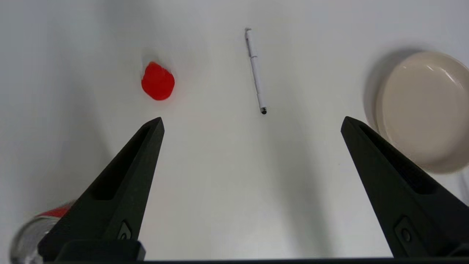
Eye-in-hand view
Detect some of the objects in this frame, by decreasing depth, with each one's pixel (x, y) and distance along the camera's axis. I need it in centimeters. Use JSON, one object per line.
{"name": "beige bowl", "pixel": [422, 106], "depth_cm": 41.7}
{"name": "white pen", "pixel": [253, 53], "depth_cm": 38.0}
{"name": "red object", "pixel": [157, 81], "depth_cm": 32.4}

